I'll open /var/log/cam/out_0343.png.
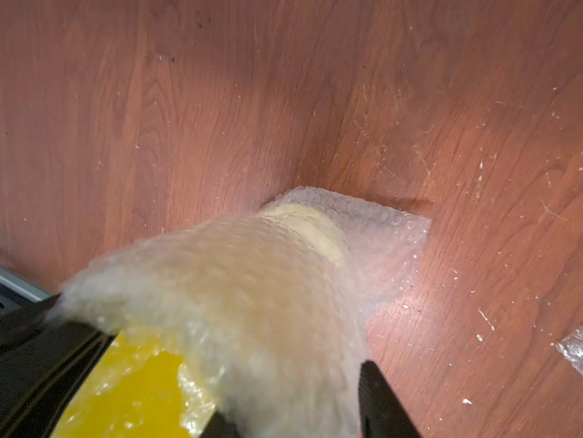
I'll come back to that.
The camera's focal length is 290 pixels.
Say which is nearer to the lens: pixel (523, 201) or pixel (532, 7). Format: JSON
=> {"answer": "pixel (532, 7)"}
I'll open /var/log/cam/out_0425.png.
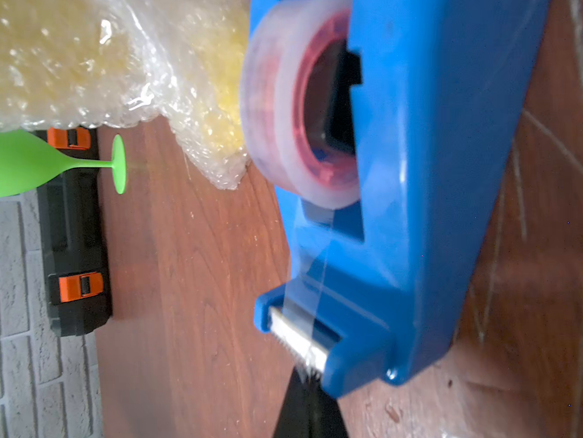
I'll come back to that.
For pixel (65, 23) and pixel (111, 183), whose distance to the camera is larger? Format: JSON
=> {"answer": "pixel (111, 183)"}
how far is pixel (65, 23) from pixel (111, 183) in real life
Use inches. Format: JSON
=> {"answer_in": 15.8}
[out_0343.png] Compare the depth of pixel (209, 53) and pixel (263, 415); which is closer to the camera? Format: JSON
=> {"answer": "pixel (263, 415)"}
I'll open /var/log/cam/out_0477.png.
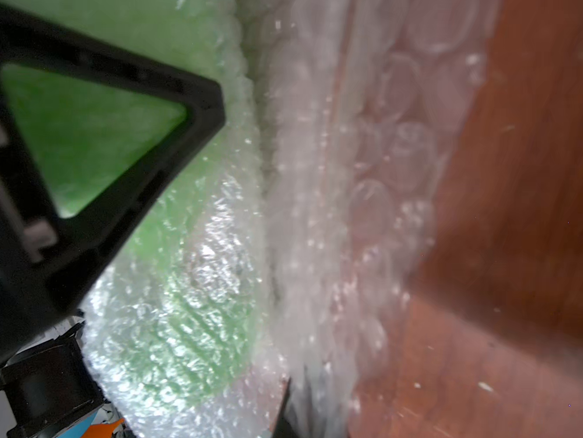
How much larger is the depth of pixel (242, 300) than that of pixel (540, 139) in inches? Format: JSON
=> {"answer_in": 2.4}
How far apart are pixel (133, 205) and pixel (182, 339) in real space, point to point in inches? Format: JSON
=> {"answer_in": 2.3}
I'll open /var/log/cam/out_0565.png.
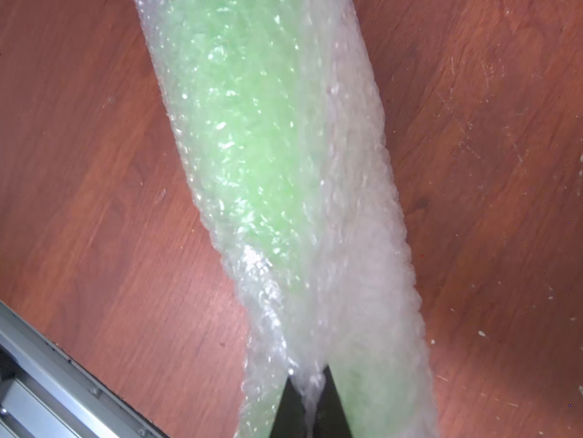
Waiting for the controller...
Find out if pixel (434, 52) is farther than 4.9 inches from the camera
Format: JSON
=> {"answer": true}
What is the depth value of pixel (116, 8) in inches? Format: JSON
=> {"answer_in": 9.1}
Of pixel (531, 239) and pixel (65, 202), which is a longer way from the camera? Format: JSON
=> {"answer": "pixel (65, 202)"}
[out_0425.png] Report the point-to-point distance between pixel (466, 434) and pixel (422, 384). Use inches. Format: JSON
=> {"answer_in": 0.7}
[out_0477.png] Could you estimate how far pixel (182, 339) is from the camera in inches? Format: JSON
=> {"answer_in": 4.9}
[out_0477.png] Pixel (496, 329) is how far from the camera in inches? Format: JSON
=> {"answer_in": 3.3}
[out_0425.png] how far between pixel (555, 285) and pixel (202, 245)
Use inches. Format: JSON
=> {"answer_in": 8.1}
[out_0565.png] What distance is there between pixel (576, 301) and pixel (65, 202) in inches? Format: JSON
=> {"answer_in": 13.3}
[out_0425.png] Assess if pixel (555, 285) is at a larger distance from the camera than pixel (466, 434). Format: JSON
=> {"answer": false}
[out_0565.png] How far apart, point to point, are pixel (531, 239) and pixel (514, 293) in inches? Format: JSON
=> {"answer_in": 1.2}
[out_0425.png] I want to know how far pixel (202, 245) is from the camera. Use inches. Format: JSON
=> {"answer_in": 8.9}
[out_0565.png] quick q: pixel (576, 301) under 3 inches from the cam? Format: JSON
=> {"answer": false}
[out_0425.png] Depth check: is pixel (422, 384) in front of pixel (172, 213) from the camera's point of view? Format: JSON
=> {"answer": true}
